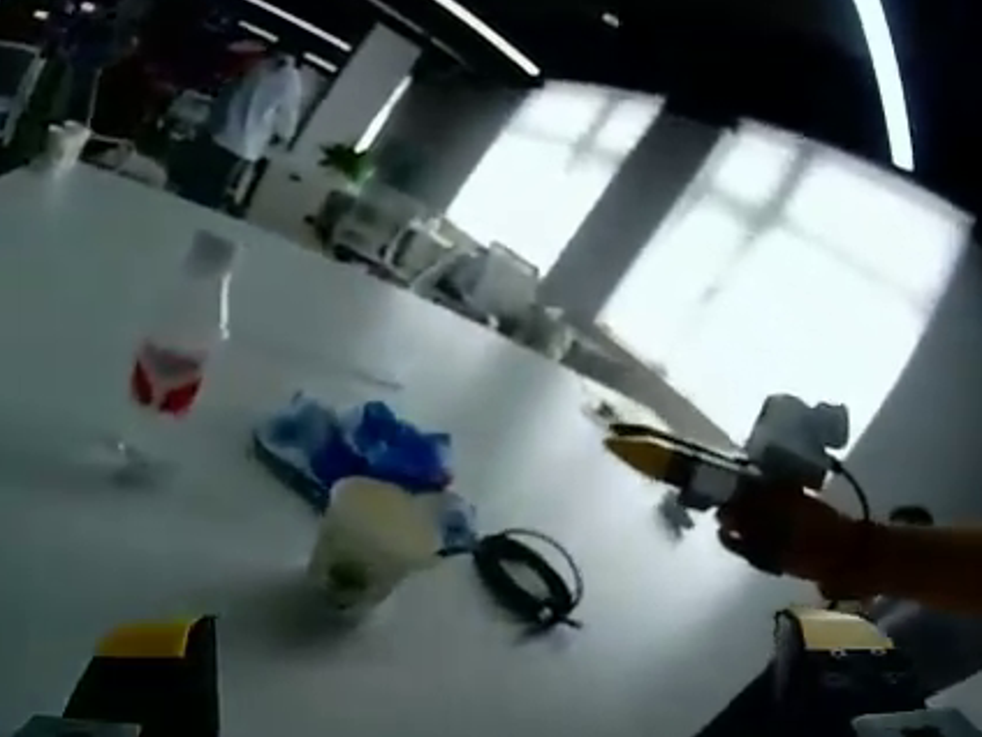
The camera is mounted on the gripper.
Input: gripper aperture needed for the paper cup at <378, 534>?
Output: Looks like 2.5 inches.
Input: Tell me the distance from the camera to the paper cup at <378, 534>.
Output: It's 11.1 inches away.
